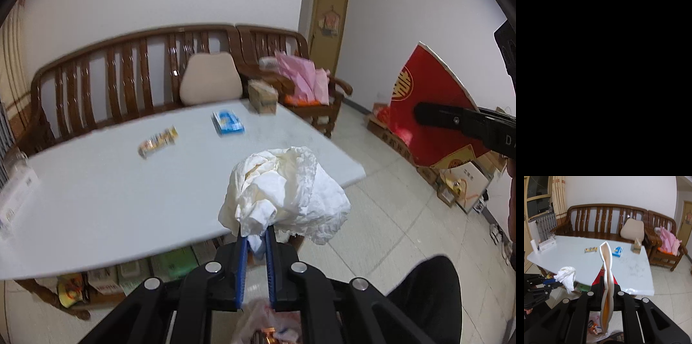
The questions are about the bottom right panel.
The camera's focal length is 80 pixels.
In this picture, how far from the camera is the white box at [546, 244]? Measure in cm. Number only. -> 58.4
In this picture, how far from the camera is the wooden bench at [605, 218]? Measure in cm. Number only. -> 139.0
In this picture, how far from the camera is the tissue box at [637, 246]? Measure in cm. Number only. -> 53.5
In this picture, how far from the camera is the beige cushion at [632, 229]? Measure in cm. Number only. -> 120.9
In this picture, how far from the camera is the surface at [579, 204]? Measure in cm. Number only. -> 133.0
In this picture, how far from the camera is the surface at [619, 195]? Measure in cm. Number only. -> 111.7
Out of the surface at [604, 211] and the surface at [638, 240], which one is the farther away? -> surface at [604, 211]
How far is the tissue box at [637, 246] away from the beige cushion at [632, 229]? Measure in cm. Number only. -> 81.1
